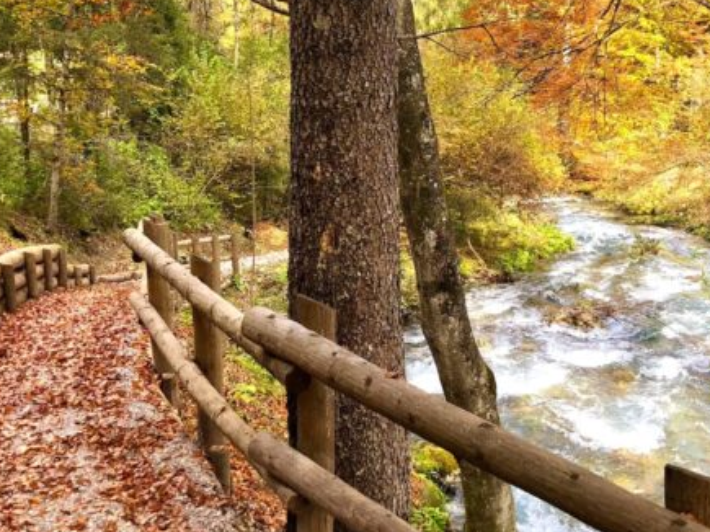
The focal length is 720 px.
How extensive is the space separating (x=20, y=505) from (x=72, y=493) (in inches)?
13.1

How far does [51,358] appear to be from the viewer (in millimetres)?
8220

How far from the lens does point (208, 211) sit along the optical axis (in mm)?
22162

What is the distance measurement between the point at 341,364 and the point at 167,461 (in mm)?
3137

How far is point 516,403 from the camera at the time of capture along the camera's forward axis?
38.5 feet

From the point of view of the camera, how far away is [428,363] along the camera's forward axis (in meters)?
13.4

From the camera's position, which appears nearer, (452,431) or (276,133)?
(452,431)

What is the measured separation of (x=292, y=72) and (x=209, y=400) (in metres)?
2.34

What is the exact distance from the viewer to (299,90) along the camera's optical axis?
339 cm

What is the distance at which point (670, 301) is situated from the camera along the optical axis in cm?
1642

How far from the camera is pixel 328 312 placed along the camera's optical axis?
126 inches

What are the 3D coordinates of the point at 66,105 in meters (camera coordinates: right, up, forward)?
(-6.52, 3.64, 16.49)

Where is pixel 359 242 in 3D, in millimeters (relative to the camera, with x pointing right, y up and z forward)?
(25, 112, 3396)

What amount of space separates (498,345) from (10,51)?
1259 cm

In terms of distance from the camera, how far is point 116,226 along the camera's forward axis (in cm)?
2007

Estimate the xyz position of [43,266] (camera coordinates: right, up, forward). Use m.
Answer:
(-5.39, -0.01, 12.63)

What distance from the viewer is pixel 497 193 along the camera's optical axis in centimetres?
1920

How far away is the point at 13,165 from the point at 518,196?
12.7m

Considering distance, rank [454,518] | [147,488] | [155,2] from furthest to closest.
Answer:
1. [155,2]
2. [454,518]
3. [147,488]

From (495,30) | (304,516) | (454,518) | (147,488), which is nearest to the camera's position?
(304,516)

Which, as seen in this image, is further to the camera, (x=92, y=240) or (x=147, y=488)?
(x=92, y=240)

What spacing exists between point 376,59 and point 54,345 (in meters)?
6.85

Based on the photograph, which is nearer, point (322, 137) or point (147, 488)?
point (322, 137)
